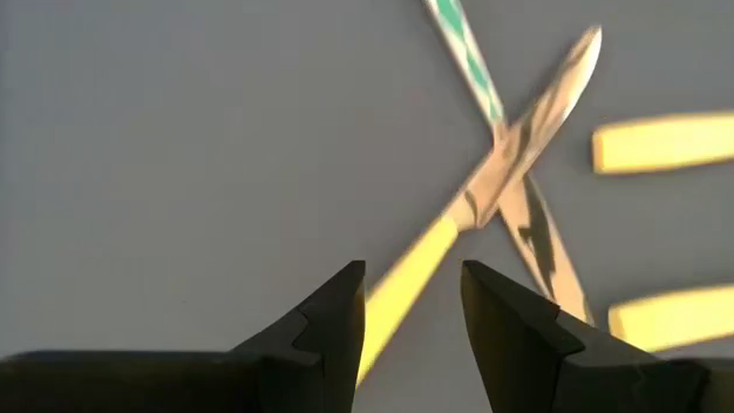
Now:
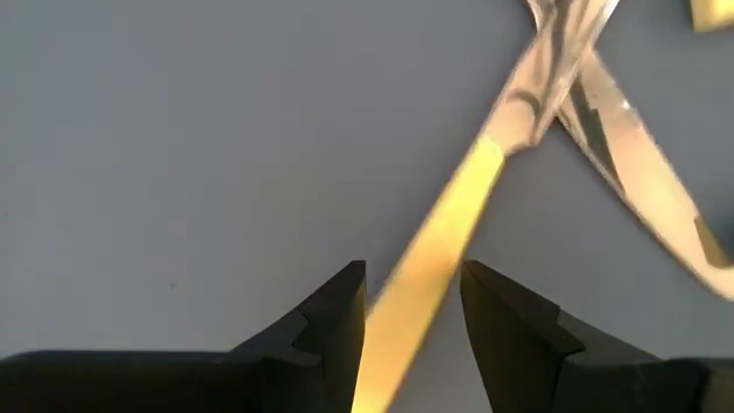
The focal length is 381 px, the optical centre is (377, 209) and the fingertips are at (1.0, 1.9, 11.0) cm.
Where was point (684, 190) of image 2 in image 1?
[575, 277]
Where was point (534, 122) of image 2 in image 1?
[483, 211]
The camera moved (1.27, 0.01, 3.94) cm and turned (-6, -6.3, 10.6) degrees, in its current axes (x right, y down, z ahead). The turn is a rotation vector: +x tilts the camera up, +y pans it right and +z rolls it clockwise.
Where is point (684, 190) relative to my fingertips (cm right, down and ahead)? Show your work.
In image 1: (575, 277)
Lens distortion: small
Corrected for the turn = (575, 277) rotated by (6, 6.3, -10.6) degrees = (636, 196)
Disparity in x = 636 - 684 = -48 px
Pixels from centre = 636 - 377 = 259 px
Depth = (focal length * move right - pixels from centre * move ahead) / disparity = (381 * 1.27 - 259 * 3.94) / (-48) = (483.87 - 1020.46) / (-48) = -536.59 / (-48) = 11.2 cm
Right of the camera = (x - centre x) * depth / focal length = (684 - 377) * 11.2 / 381 = 9.0 cm
Down from the camera = (y - centre y) * depth / focal length = (190 - 209) * 11.2 / 381 = -0.6 cm
From the fingertips = (right, down, depth) - fingertips = (9.0, -0.6, 11.2) - (1.0, 1.9, 11.0) = (8.0, -2.5, 0.2) cm
Between the fingers? no
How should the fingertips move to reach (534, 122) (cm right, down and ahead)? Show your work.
In image 1: (483, 211)
Lens distortion: small
Corrected for the turn = (483, 211) rotated by (6, 6.3, -10.6) degrees = (525, 146)
Disparity in y = 146 - 122 = 24 px
Pixels from centre = 146 - 209 = -63 px
Depth = (focal length * move down - pixels from centre * move ahead) / disparity = (381 * 0.01 - (-63) * 3.94) / 24 = (3.81 - (-248.22)) / 24 = 252.03 / 24 = 10.5 cm
Right of the camera = (x - centre x) * depth / focal length = (534 - 377) * 10.5 / 381 = 4.3 cm
Down from the camera = (y - centre y) * depth / focal length = (122 - 209) * 10.5 / 381 = -2.4 cm
From the fingertips = (right, down, depth) - fingertips = (4.3, -2.4, 10.5) - (1.0, 1.9, 11.0) = (3.3, -4.3, -0.5) cm
Between the fingers? no
